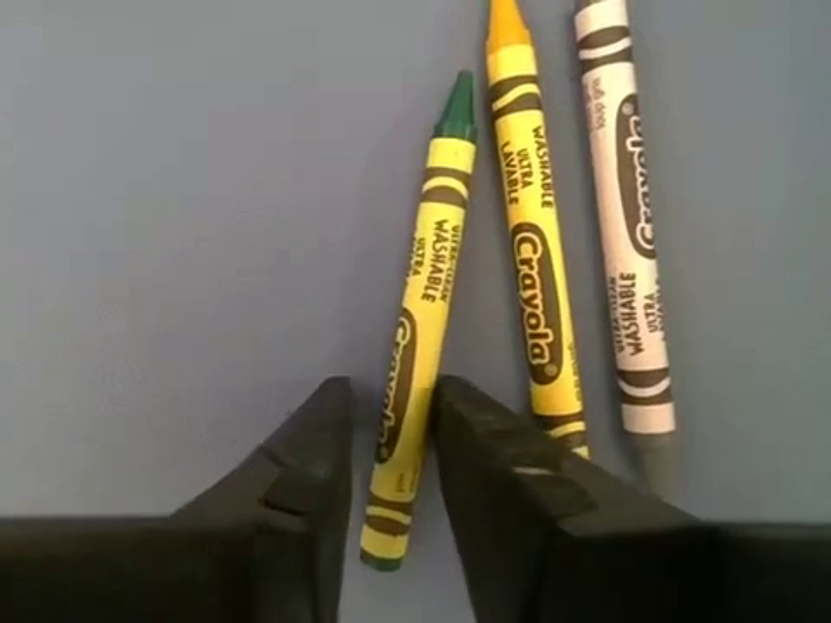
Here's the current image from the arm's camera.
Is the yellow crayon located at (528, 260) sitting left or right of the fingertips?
Right.
